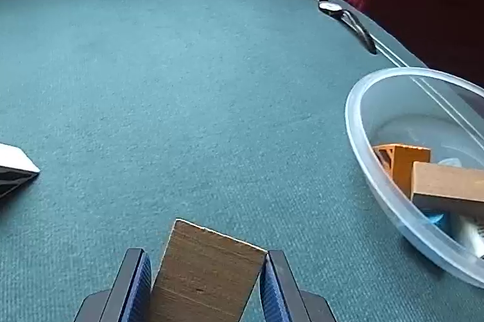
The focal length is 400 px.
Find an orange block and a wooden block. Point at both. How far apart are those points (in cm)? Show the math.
Orange block: pixel (395, 158), depth ≈ 23.7 cm
Wooden block: pixel (207, 276), depth ≈ 11.6 cm
Offset across the image ≈ 13.0 cm
Depth offset = 23.7 - 11.6 = 12.1 cm
Distance = √(offset across the image² + depth offset²) = √(13.0² + 12.1²) = 17.8 cm
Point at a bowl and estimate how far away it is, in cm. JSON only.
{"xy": [413, 106], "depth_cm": 31.8}
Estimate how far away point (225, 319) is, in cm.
11.5
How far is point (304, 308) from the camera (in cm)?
8.9
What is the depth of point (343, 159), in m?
0.269
